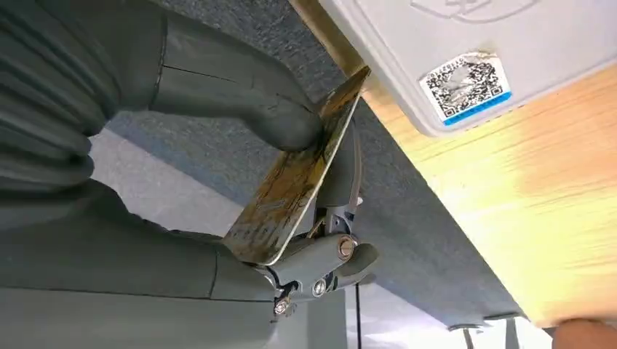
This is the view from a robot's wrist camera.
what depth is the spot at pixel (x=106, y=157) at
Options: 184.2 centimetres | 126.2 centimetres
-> 126.2 centimetres
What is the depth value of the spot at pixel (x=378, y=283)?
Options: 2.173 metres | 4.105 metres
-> 2.173 metres
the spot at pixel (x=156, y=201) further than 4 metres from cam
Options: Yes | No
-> No
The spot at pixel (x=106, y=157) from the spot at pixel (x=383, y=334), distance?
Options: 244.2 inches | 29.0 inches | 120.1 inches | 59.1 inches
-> 120.1 inches
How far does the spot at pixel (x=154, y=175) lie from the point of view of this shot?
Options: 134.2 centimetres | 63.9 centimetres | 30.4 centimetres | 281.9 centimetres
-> 134.2 centimetres
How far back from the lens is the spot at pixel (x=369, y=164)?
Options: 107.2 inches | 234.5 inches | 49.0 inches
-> 49.0 inches
